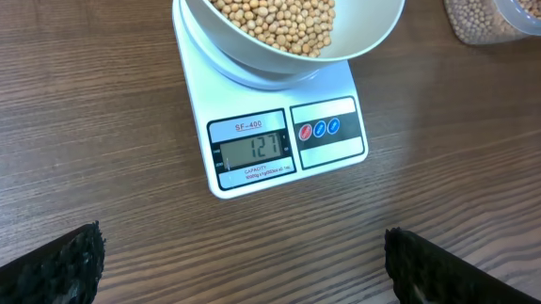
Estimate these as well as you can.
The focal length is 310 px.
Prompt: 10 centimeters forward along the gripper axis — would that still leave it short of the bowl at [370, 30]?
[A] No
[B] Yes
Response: B

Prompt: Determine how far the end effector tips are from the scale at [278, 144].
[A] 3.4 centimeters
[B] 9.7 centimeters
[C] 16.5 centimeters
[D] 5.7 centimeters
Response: C

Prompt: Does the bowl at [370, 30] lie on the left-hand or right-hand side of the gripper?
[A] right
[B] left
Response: A

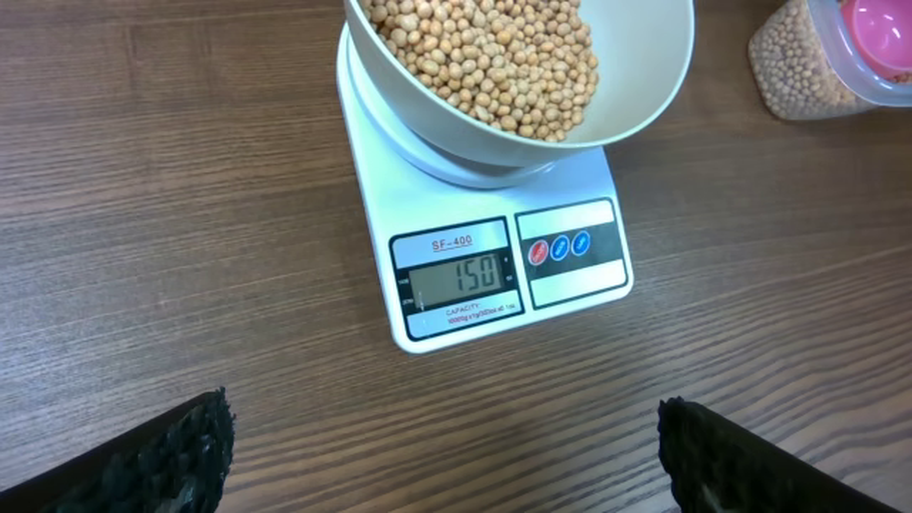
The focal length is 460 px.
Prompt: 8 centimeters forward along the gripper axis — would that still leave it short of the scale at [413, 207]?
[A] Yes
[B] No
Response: A

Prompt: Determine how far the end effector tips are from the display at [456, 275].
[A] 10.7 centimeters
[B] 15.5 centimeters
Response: B

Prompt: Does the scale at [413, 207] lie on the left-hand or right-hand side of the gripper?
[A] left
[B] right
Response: A

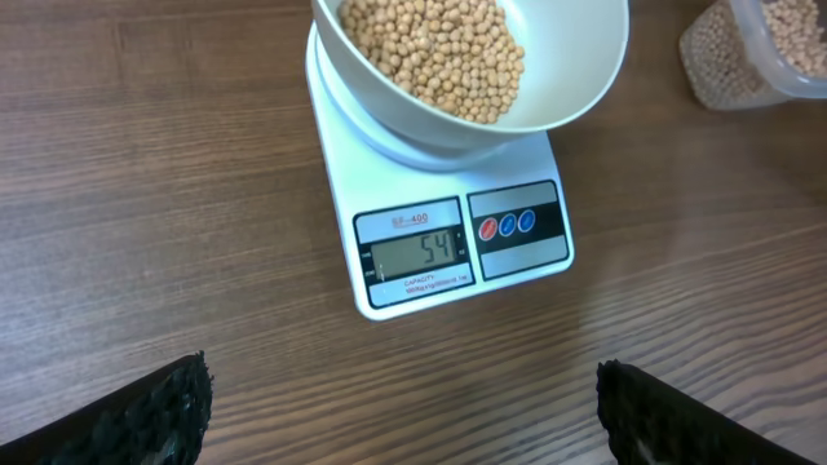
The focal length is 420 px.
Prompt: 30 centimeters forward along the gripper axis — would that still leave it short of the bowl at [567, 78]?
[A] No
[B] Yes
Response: A

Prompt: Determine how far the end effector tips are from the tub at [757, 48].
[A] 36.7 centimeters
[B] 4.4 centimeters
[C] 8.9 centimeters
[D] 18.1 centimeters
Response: A

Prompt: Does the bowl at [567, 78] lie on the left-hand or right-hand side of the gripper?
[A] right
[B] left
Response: A

